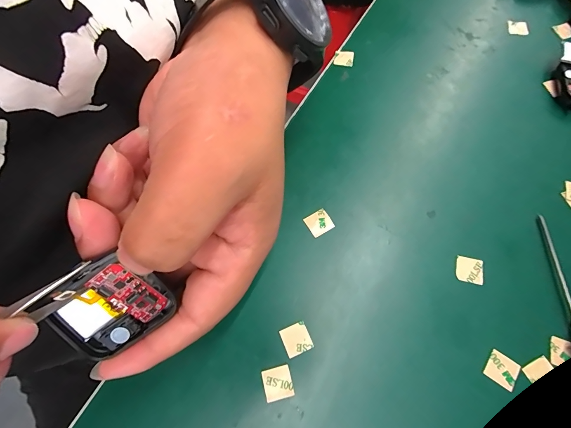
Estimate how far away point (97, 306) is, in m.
0.120
